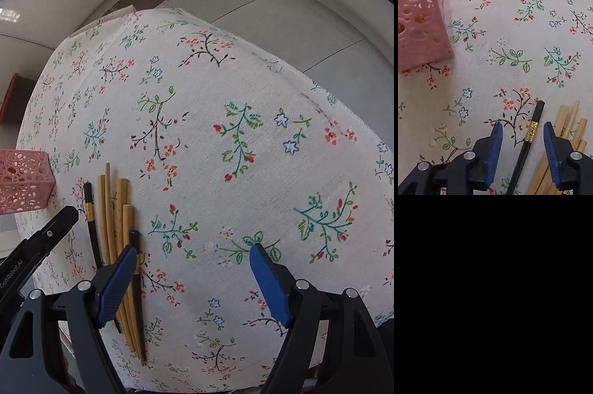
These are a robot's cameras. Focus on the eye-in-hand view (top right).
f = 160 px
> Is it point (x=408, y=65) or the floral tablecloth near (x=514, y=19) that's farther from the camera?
floral tablecloth near (x=514, y=19)
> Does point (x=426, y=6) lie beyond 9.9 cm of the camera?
no
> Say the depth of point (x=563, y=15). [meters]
0.169
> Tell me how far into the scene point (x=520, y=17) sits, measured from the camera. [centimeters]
16.1
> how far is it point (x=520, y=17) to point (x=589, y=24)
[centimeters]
10.2
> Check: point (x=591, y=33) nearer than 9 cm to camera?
no
